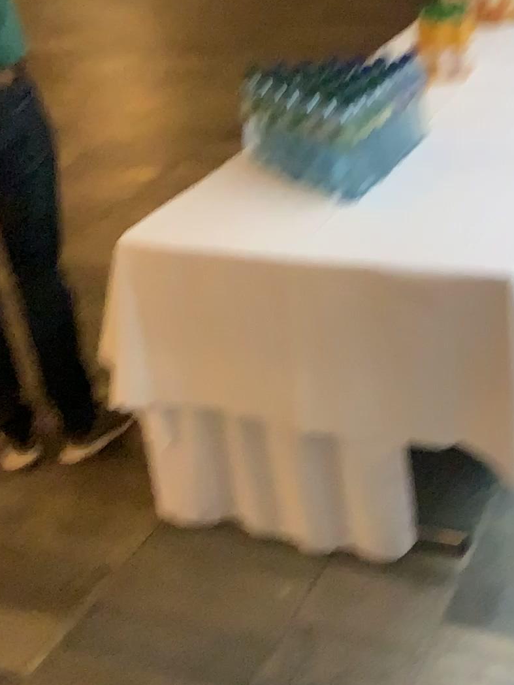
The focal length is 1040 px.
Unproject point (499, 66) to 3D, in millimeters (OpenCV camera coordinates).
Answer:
(602, -682, 2569)

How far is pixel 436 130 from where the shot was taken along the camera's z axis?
7.46ft

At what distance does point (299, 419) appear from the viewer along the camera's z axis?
2292mm

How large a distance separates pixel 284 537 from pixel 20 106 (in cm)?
117

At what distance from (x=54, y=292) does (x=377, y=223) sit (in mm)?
1032

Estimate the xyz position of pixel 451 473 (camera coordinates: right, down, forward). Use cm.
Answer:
(44, 30, 233)

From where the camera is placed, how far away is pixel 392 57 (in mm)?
2247

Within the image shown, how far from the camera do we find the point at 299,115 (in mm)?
2262

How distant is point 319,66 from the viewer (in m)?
2.33

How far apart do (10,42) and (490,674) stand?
5.45 ft

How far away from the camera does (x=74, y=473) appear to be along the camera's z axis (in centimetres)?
267

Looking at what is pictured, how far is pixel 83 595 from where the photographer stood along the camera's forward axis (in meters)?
2.26

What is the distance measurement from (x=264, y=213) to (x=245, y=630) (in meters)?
0.85

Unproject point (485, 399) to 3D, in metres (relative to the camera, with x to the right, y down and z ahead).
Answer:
(0.46, 0.12, 2.07)

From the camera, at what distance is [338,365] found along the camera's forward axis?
2.15m

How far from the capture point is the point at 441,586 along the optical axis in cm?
211
